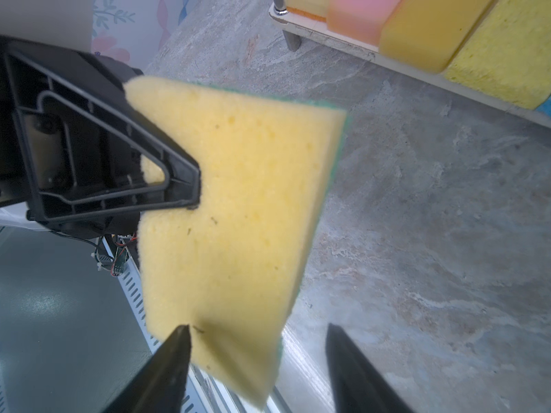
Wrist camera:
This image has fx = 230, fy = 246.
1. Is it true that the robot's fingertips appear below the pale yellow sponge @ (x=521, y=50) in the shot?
Yes.
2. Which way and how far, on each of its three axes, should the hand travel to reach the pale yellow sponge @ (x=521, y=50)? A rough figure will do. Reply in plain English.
23 centimetres right, 11 centimetres up and 17 centimetres forward from the fingertips.
